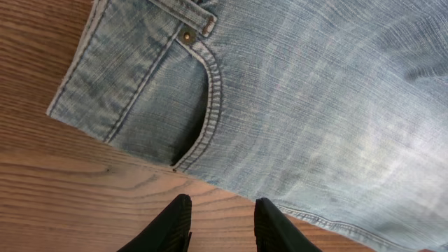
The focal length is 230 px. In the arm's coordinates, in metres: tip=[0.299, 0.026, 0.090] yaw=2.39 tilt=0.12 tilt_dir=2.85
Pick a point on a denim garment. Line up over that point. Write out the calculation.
Denim garment: pixel (288, 105)
Going straight down, the gripper lands at: (211, 129)
Error right in the image ~ 0.063 m
Error up in the image ~ 0.013 m
Image right, in the arm's axes = (cos(yaw), sin(yaw)) = (cos(2.39), sin(2.39)) = (-0.731, 0.683)
Image up, in the arm's axes = (-sin(yaw), cos(yaw)) = (-0.683, -0.731)
Move = error right * image right + error up * image up = 0.063 * (-0.731, 0.683) + 0.013 * (-0.683, -0.731) = (-0.055, 0.034) m
Goal = tip + move = (0.299, 0.026) + (-0.055, 0.034) = (0.244, 0.060) m
Length of the move = sqrt((-0.055)**2 + 0.034**2) = 0.065 m
Lined up before moving (within 0.02 m)? 0.065 >= 0.02, so no
